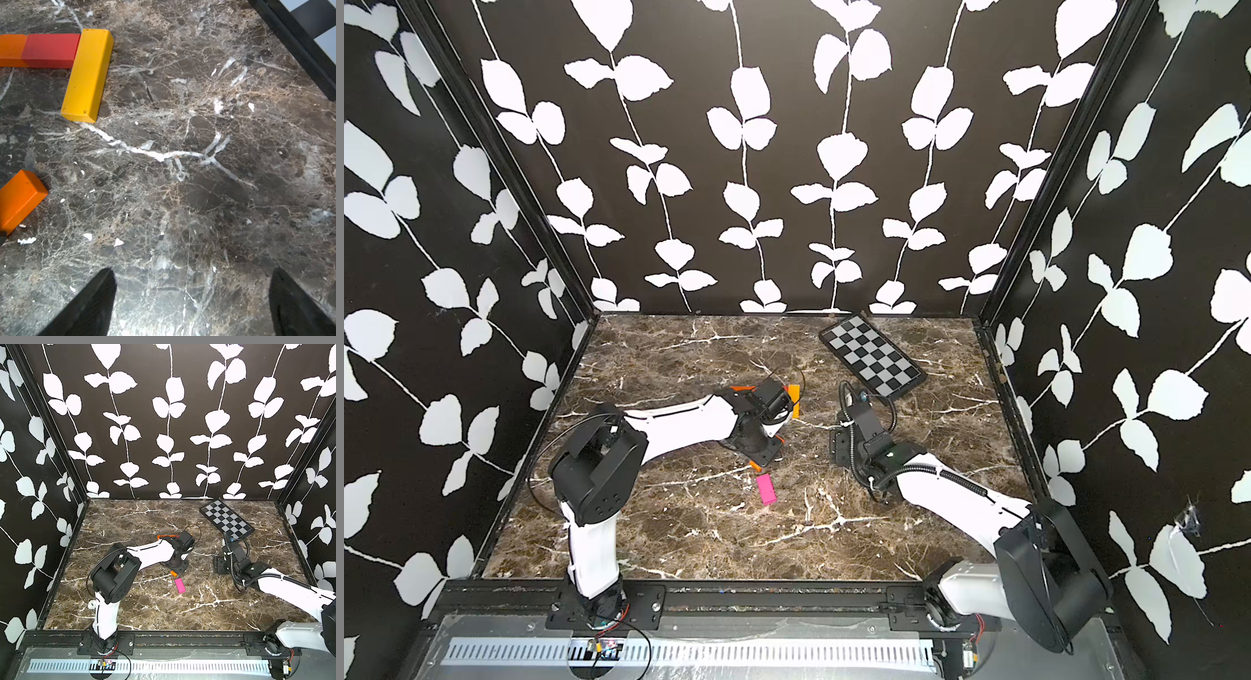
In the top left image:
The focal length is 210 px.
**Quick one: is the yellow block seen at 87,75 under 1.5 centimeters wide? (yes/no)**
No.

